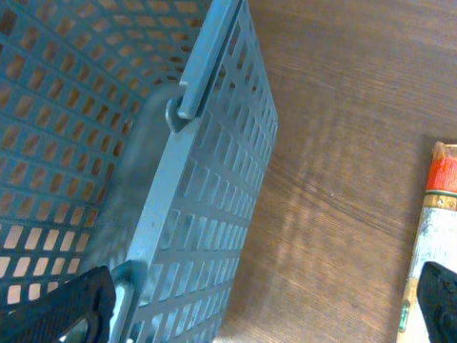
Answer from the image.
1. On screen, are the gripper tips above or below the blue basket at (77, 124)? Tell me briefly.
In the image, the gripper tips are below the blue basket at (77, 124).
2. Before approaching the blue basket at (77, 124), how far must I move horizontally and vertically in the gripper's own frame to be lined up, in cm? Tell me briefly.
It's 24.2 cm left and 4.5 cm down.
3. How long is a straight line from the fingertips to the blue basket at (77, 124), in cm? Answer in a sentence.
Right now, the blue basket at (77, 124) is 39.2 cm from the gripper tips.
